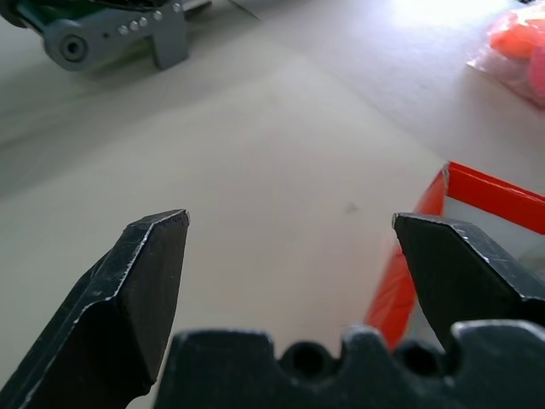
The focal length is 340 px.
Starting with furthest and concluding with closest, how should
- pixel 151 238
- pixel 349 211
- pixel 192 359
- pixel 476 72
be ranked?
pixel 476 72
pixel 349 211
pixel 151 238
pixel 192 359

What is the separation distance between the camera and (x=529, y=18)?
33.9 cm

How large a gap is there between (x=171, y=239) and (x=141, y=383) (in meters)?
0.034

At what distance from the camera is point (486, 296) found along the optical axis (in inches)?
2.56

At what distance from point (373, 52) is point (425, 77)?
0.069 metres

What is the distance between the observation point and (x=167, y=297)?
8.0cm

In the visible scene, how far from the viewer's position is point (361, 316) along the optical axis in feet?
0.696

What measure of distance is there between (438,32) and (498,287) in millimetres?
478

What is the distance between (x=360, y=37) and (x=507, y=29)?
15.5 centimetres

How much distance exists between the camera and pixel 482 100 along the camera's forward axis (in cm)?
36.2

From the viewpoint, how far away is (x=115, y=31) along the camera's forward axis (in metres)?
0.289

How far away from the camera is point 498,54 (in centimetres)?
37.4

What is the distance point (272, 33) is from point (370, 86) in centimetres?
14.2

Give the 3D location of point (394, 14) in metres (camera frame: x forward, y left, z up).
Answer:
(0.453, -0.171, 0.258)

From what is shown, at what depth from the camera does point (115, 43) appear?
29.6 centimetres

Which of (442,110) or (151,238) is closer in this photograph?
(151,238)

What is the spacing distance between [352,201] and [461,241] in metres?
0.197

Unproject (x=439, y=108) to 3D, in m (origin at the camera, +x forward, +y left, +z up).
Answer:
(0.349, -0.179, 0.100)

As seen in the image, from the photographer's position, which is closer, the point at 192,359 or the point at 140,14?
the point at 192,359

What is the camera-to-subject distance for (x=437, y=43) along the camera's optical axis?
16.59 inches

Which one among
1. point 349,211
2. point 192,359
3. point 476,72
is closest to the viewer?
point 192,359

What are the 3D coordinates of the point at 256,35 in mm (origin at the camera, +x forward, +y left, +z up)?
(407, 15, 205)

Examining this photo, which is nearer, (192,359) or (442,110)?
(192,359)
